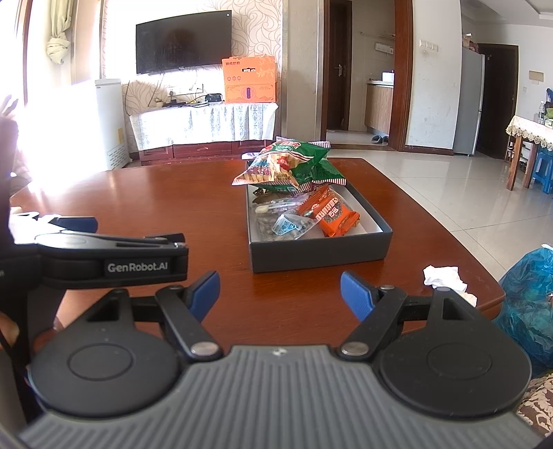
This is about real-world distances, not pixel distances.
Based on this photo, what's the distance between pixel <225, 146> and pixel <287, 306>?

77.5 inches

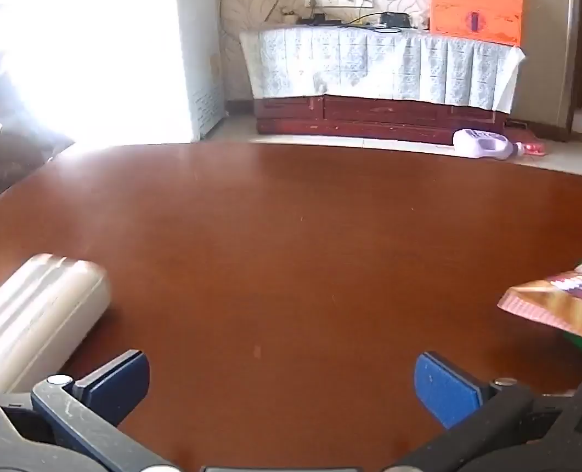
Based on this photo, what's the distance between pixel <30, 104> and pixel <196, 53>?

36.4 inches

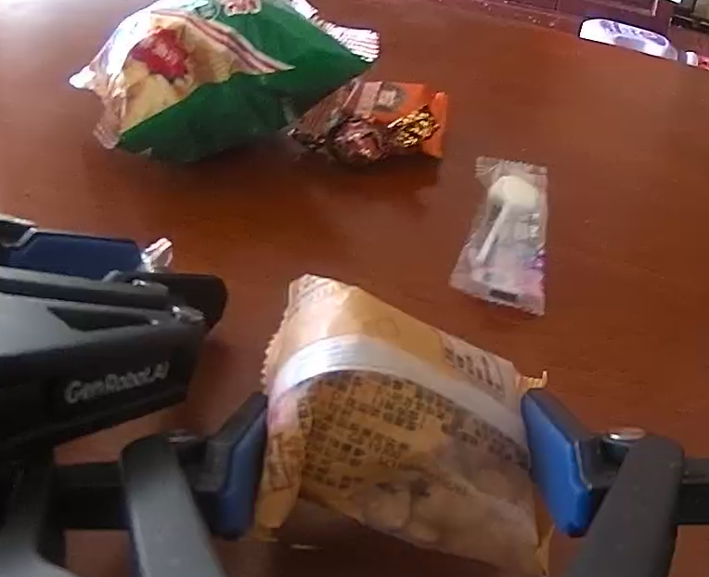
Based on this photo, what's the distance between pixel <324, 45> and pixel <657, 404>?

7.7 inches

